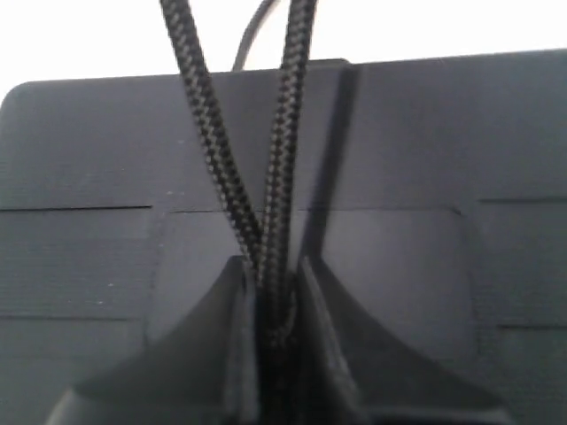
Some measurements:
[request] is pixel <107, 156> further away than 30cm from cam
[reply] no
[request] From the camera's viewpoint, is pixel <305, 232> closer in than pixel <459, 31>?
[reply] yes
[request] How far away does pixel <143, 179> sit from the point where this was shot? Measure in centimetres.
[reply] It's about 15.2cm away.
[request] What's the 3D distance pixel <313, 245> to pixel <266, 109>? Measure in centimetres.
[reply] About 5.3cm apart.
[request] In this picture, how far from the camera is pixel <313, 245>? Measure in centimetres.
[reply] 13.9cm, roughly.
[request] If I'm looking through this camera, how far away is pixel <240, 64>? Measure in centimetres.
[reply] 25.3cm, roughly.
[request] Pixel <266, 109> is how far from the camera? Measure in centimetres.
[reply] The depth is 15.8cm.
